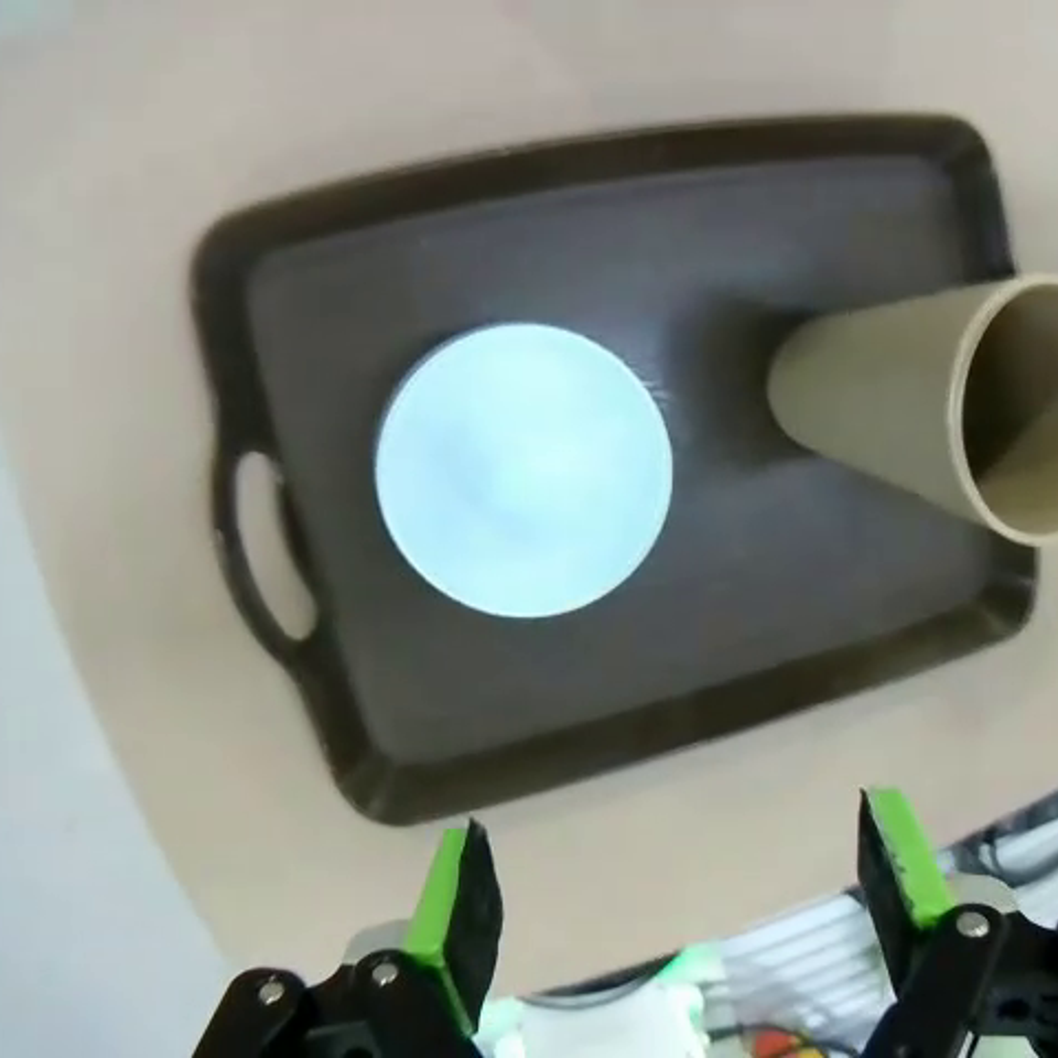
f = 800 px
Which image half, left or right, should the arm drop a lid in so it shares a side with the part of the tray at (x=801, y=583)?
(A) left
(B) right
B
Is the horizontal gap from the tan cup to the left edge bigger than half the image width?
(A) yes
(B) no
A
